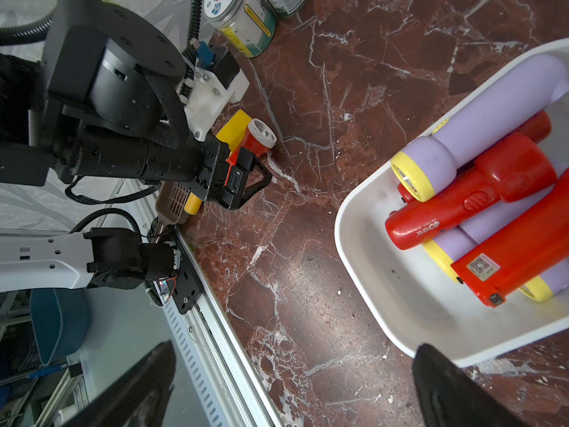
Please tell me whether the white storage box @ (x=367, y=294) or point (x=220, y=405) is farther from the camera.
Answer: point (x=220, y=405)
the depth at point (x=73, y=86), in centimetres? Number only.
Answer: 16.1
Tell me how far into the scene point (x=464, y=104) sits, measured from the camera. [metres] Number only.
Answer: 0.201
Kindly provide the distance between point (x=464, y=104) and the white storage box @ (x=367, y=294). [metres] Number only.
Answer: 0.177
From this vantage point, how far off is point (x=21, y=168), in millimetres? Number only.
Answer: 169
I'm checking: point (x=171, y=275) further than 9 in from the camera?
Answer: Yes.
